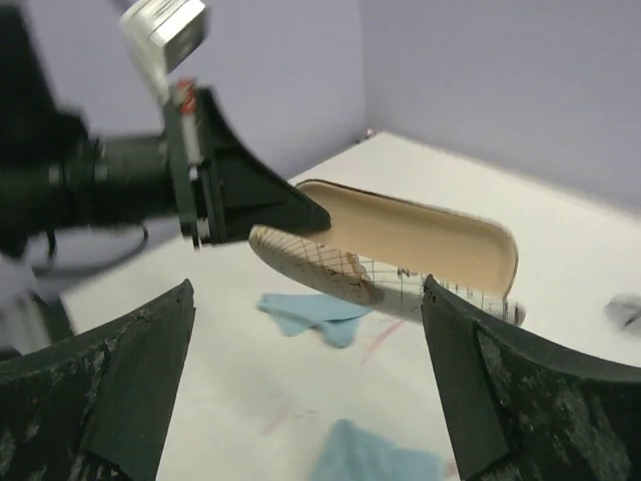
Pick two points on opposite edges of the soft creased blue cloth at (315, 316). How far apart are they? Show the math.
True size ≈ 13.6 cm
Edges: (257, 304), (357, 326)
Size in pixels = √((357 − 257)² + (326 − 304)²) = 102 px
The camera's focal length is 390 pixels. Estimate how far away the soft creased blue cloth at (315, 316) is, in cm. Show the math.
Depth = focal length × true size ÷ size in pixels = 390 × 13.6 ÷ 102 = 52.0 cm
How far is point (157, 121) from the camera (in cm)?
62.5
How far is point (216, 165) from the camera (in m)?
0.25
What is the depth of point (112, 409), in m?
0.09
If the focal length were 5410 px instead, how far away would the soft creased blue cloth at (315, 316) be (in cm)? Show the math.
Depth = focal length × true size ÷ size in pixels = 5410 × 13.6 ÷ 102 = 721.3 cm
